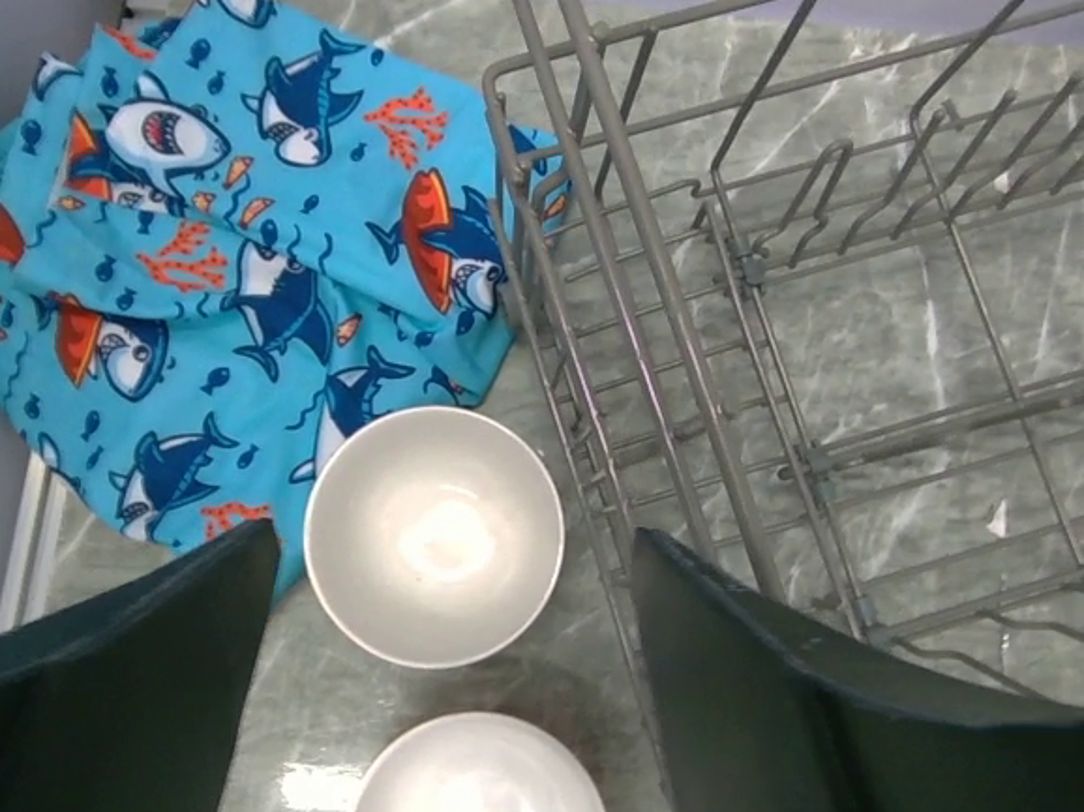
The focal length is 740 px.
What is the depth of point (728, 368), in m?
0.402
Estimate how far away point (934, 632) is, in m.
0.377
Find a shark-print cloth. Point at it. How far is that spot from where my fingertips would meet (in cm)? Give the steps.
Where the fingertips would meet: pixel (452, 542), depth ≈ 14.9 cm
Shark-print cloth: pixel (227, 207), depth ≈ 35.9 cm
Ahead = object depth − fingertip depth = 35.9 − 14.9 = 21.0 cm
Right of the fingertips ≈ -11.8 cm
Down from the fingertips ≈ -13.9 cm
Total distance = √(ahead² + right² + down²) = √(21.0² + (-11.8)² + (-13.9)²) = 27.8 cm
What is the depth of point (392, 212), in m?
0.374
